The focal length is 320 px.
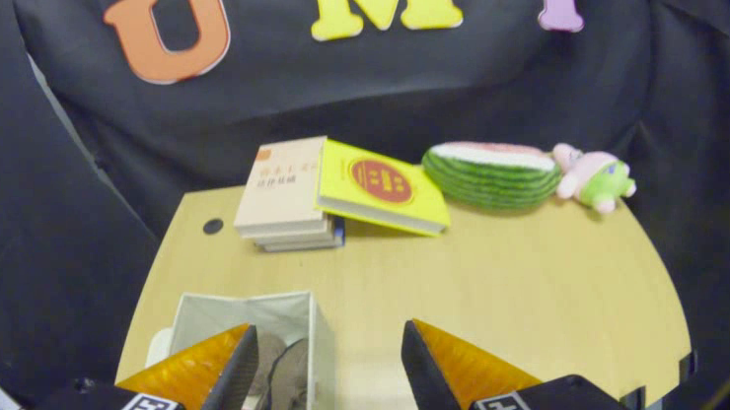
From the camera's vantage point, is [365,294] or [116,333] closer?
[365,294]

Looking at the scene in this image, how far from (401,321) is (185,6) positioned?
84.8cm

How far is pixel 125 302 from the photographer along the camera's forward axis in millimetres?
833

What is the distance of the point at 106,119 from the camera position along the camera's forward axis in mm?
636

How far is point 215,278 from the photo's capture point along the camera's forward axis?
0.58 m

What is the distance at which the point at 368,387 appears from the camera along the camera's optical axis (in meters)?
0.40

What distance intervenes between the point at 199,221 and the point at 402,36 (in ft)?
2.33

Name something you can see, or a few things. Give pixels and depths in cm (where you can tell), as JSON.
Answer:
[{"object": "pale storage box", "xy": [319, 375]}, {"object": "watermelon-slice toy", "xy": [491, 175], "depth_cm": 57.2}, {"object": "wooden table", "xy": [526, 306], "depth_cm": 47.3}, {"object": "yellow book", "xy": [383, 187], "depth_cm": 58.4}]

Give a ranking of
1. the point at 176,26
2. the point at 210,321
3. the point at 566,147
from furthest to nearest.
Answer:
1. the point at 566,147
2. the point at 176,26
3. the point at 210,321

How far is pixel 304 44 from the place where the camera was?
602 mm

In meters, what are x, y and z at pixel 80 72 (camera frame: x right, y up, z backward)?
(-0.732, 0.408, -0.497)

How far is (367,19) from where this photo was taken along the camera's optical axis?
57.1cm

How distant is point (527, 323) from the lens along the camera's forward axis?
44.4 cm

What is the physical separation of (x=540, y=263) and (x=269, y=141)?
0.70m

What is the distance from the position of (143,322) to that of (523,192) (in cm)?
80.8

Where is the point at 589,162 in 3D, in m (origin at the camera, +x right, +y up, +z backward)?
(0.526, 0.109, -0.592)

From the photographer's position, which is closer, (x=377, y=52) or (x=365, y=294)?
(x=365, y=294)

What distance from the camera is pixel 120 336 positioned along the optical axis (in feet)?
2.54
